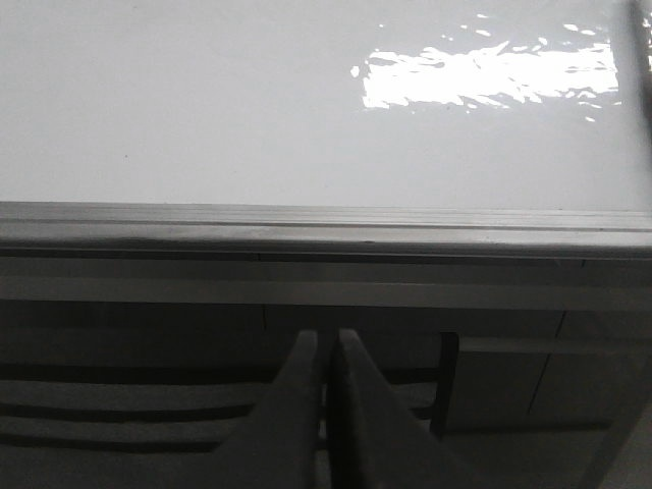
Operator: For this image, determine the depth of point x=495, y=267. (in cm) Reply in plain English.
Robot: Measured from the camera, point x=495, y=267 is 24cm away.
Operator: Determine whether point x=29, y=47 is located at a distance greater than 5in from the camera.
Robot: yes
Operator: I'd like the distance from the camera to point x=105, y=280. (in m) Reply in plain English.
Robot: From the viewpoint of this photo, point x=105, y=280 is 0.26m away.
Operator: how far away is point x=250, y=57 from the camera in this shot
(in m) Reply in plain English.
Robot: Point x=250, y=57 lies at roughly 0.26m from the camera.
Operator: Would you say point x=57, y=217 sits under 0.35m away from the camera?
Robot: yes
